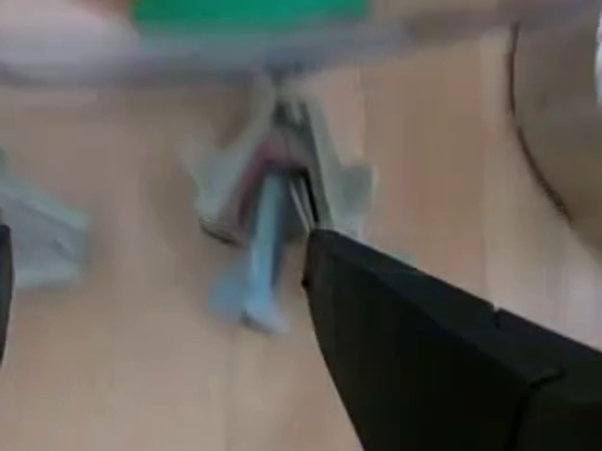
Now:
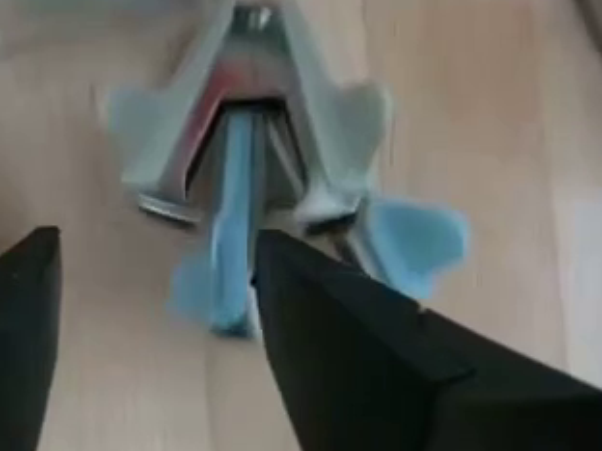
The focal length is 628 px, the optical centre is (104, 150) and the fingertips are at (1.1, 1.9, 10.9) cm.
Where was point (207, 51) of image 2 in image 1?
[257, 127]
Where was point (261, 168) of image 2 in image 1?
[283, 213]
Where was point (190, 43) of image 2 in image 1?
[244, 122]
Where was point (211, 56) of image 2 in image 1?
[262, 134]
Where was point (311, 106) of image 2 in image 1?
[324, 173]
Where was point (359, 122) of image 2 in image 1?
[357, 185]
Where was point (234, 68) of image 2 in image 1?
[274, 142]
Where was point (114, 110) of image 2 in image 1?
[193, 156]
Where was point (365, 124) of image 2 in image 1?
[360, 187]
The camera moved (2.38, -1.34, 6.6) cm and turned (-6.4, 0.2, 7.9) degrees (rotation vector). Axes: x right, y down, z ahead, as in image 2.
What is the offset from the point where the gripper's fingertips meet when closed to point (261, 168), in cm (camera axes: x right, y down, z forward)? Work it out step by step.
Same point in image 1: (283, 213)
Lens distortion: small
With the camera's turn undone = (283, 213) rotated by (6.4, -0.2, -7.9) degrees = (282, 118)
Parallax in y = 118 - 168 = -50 px
Pixels from centre = 118 - 150 = -32 px
Depth = (focal length * move down - pixels from centre * move ahead) / parallax = (628 * (-1.34) - (-32) * 6.6) / (-50) = (-841.52 - (-211.2)) / (-50) = -630.32 / (-50) = 12.6 cm
Right of the camera = (x - centre x) * depth / focal length = (261 - 104) * 12.6 / 628 = 3.1 cm
Down from the camera = (y - centre y) * depth / focal length = (168 - 150) * 12.6 / 628 = 0.4 cm
Offset = (right, down, depth) - fingertips = (3.1, 0.4, 12.6) - (1.1, 1.9, 10.9) = (2.0, -1.5, 1.7) cm
Is that point where the fingertips would close? no
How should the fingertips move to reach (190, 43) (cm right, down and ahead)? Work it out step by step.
Same point in image 1: (244, 122)
Lens distortion: small
With the camera's turn undone = (244, 122) rotated by (6.4, -0.2, -7.9) degrees = (233, 32)
Parallax in x = 233 - 190 = 43 px
Pixels from centre = 233 - 104 = 129 px
Depth = (focal length * move right - pixels from centre * move ahead) / parallax = (628 * 2.38 - 129 * 6.6) / 43 = (1494.64 - 851.4) / 43 = 643.24 / 43 = 15.0 cm
Right of the camera = (x - centre x) * depth / focal length = (190 - 104) * 15.0 / 628 = 2.1 cm
Down from the camera = (y - centre y) * depth / focal length = (43 - 150) * 15.0 / 628 = -2.6 cm
Offset = (right, down, depth) - fingertips = (2.1, -2.6, 15.0) - (1.1, 1.9, 10.9) = (1.0, -4.5, 4.1) cm
Is that point where the fingertips would close? no
